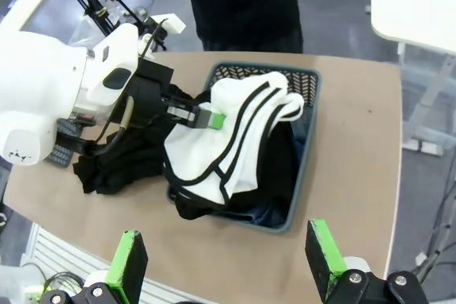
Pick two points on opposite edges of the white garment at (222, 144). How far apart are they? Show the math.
Real size ≈ 22.2 cm
Edges: (191, 197), (265, 74)
Size in pixels = sqrt((265 - 191)^2 + (197 - 74)^2) = 144 px
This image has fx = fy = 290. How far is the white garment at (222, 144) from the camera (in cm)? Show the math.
Depth = focal length * real size / size in pixels = 290 * 22.2 / 144 = 44.7 cm
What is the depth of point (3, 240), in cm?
186.5
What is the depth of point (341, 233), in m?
0.517
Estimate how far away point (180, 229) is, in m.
0.602
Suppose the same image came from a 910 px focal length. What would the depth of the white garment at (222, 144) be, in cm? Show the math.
Depth = focal length * real size / size in pixels = 910 * 22.2 / 144 = 140.3 cm
